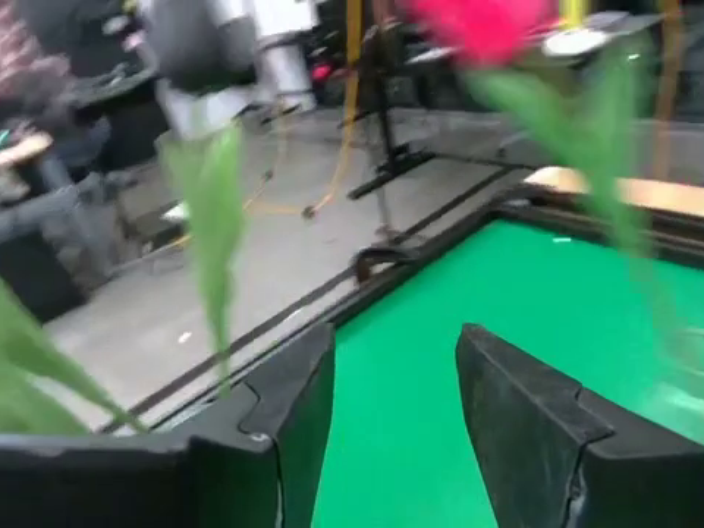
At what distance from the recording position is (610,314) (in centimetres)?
43.5

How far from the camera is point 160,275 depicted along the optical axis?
8.900 ft

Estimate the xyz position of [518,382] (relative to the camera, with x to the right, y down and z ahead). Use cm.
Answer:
(2.7, 1.9, 7.8)

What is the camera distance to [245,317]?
2.139 metres

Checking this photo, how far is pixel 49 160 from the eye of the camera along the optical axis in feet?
8.501

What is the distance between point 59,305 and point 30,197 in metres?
0.625

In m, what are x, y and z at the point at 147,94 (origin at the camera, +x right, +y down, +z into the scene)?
(-1.211, -1.002, 2.805)

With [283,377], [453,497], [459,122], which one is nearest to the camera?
[283,377]

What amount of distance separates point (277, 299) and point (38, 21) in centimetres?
194.4

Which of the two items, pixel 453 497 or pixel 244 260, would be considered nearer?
pixel 453 497

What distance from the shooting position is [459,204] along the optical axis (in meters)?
2.653

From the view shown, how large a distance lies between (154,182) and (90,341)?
1886 millimetres

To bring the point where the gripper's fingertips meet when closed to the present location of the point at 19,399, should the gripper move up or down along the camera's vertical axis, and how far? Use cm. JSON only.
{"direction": "down", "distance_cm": 2.8}

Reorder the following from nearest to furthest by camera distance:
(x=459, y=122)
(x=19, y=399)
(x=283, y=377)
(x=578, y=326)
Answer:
(x=283, y=377)
(x=19, y=399)
(x=578, y=326)
(x=459, y=122)

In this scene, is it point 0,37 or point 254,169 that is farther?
point 254,169

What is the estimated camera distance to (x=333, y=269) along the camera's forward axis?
233.3 centimetres

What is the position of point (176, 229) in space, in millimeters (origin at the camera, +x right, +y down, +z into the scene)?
(-1131, -222, 3065)

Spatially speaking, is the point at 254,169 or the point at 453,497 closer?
the point at 453,497

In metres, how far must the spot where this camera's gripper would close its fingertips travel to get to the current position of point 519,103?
0.101

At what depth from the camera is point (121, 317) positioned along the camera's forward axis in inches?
94.36

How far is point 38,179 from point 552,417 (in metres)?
3.126

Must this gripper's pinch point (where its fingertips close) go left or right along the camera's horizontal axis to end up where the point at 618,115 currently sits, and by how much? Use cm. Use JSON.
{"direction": "right", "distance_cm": 8.0}

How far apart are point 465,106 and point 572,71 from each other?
217.0 centimetres

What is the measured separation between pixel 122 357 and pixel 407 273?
1912 mm

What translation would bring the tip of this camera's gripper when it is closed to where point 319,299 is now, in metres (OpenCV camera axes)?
(-0.158, 0.141, 2.023)

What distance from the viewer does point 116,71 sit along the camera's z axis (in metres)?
2.706

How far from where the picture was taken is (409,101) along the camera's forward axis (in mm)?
3940
